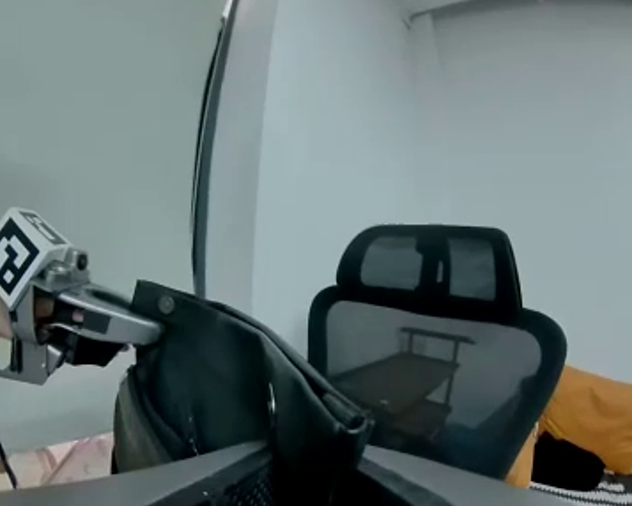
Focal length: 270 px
more remote of the chair at (434, 331) and point (415, 179): point (415, 179)
further back: point (521, 133) or point (239, 177): point (521, 133)
distance camera to point (388, 61): 125.3 cm
Distance (the chair at (434, 331), point (415, 179)): 119.0 cm
point (390, 379) z-depth: 51.3 cm
point (402, 395) depth from viewpoint: 48.5 cm
line length point (402, 395) to point (388, 61): 150.1 cm
estimated 3D distance, point (390, 379) to point (521, 133): 147.0 cm
